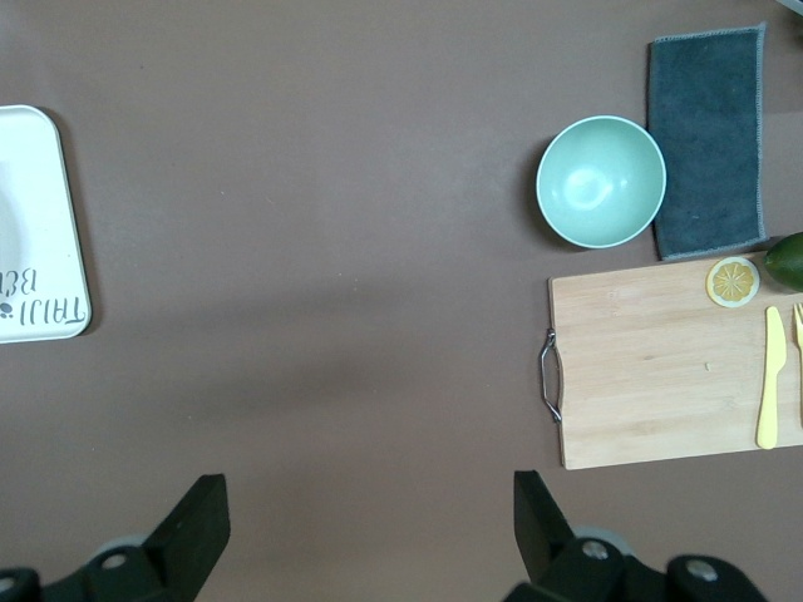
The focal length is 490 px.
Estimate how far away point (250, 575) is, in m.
0.62
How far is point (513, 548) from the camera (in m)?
0.61
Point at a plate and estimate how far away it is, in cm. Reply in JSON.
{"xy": [43, 281], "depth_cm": 57.0}
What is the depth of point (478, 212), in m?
0.55
